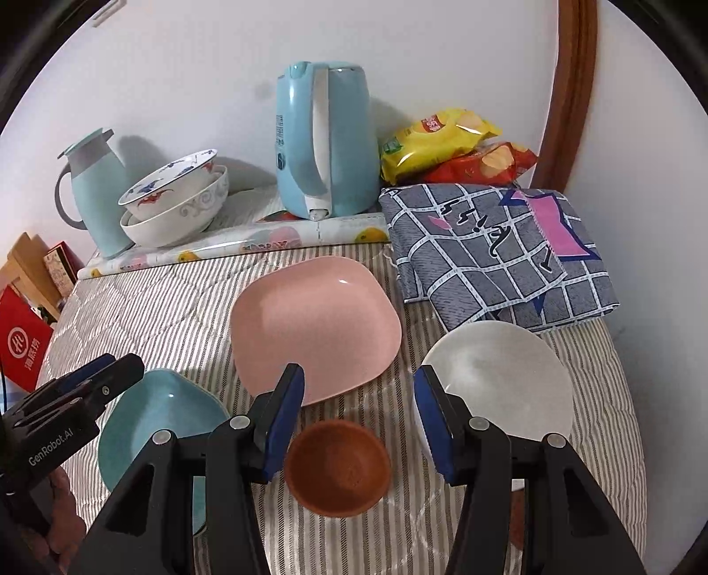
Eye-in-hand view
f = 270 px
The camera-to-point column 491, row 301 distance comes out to 0.203 m.
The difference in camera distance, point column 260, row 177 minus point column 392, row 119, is 0.061 m.
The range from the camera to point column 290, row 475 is 0.152 m.
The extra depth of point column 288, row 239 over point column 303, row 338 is 0.056 m.
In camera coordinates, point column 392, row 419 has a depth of 0.202 m.
